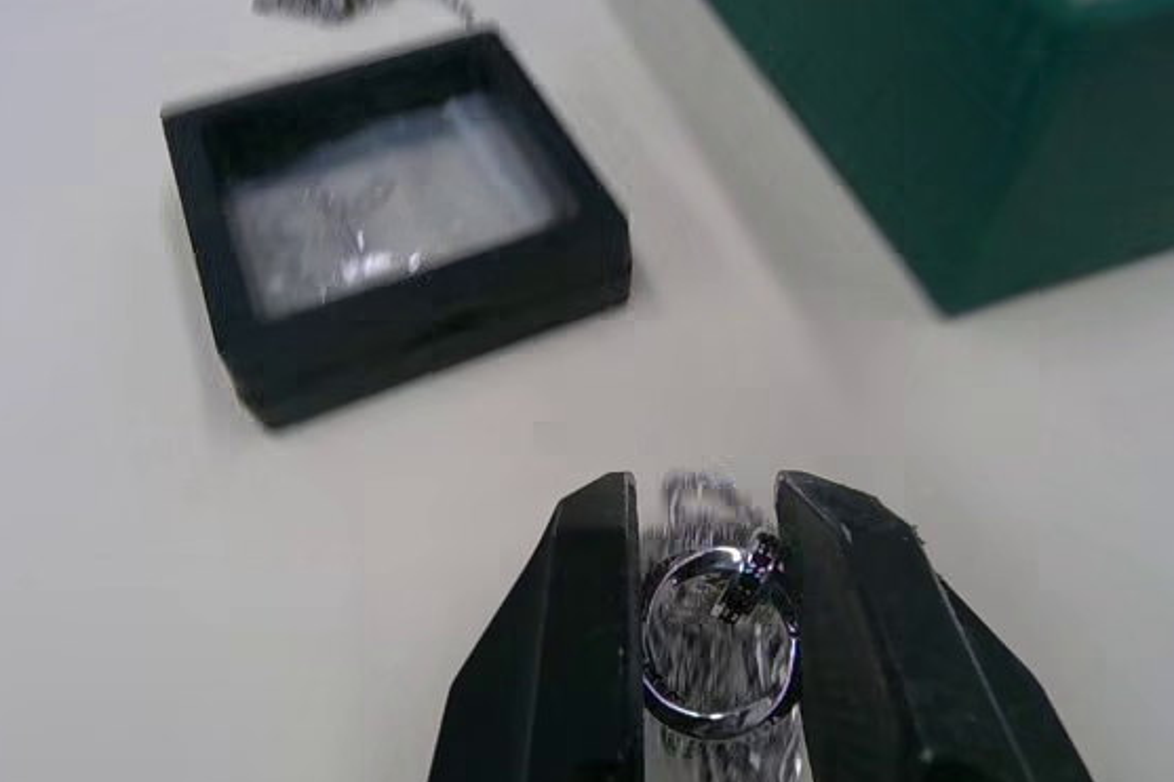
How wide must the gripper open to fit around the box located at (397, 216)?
6.7 cm.

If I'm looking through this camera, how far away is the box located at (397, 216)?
15.7 cm.

